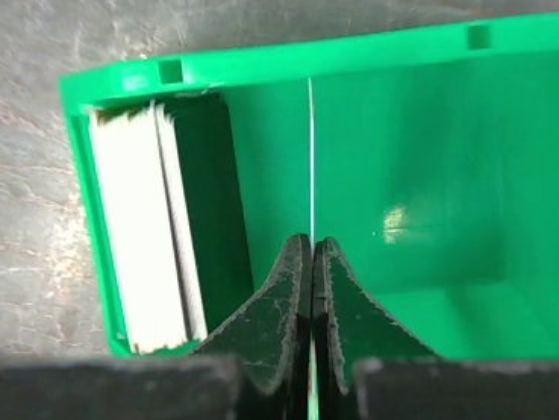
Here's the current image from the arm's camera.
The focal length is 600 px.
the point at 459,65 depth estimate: 0.238 m
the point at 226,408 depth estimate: 0.037 m
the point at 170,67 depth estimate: 0.175 m
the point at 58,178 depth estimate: 0.268 m
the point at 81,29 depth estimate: 0.250 m
